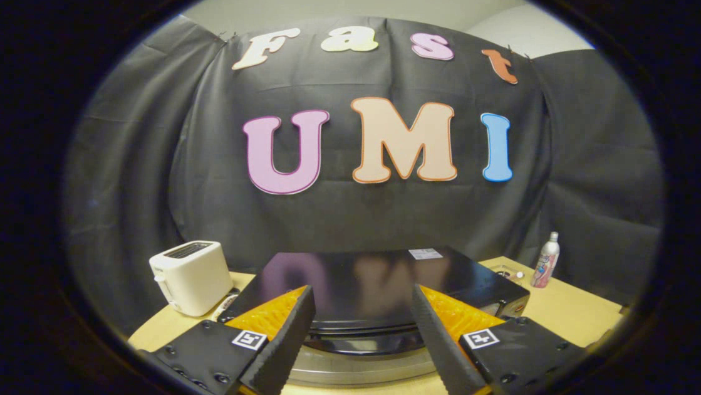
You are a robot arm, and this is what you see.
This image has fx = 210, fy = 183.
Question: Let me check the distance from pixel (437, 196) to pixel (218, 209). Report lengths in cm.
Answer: 75.5 cm

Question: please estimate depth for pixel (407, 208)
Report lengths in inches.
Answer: 24.6 in

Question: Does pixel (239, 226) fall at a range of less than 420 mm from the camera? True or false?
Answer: False

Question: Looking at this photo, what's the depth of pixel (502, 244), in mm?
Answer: 650 mm

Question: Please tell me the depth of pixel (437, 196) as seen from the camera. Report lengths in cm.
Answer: 62.5 cm

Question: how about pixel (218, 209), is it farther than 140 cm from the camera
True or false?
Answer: False

